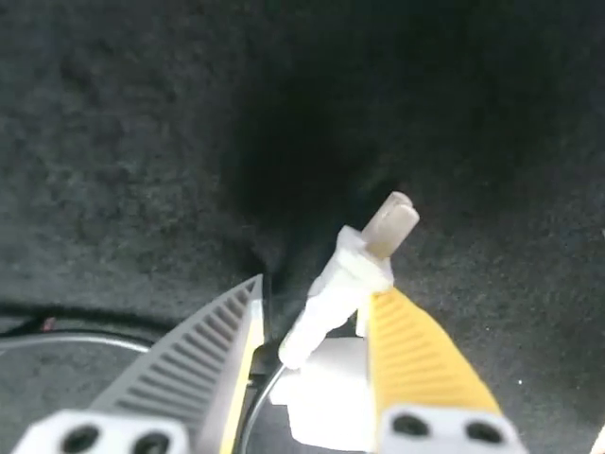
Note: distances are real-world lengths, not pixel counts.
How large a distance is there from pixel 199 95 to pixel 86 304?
6.8 centimetres

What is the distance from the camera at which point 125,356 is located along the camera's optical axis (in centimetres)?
13.3

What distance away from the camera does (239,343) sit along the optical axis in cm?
10.2

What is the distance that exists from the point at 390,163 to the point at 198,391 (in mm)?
70

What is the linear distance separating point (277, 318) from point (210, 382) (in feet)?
0.154

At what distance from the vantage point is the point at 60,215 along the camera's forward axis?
10.9 centimetres

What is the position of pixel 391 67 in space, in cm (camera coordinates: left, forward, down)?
(-2.3, 10.0, -3.6)

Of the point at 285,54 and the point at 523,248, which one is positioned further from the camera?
the point at 523,248

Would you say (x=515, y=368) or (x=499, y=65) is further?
(x=515, y=368)

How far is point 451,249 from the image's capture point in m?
0.125

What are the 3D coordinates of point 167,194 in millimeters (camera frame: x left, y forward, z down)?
(32, 109, -7)

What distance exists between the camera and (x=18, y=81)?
0.094 metres

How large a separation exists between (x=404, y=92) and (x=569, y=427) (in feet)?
0.520

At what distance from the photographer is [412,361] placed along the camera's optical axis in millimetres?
90

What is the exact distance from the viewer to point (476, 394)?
0.263 ft

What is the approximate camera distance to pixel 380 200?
0.115m
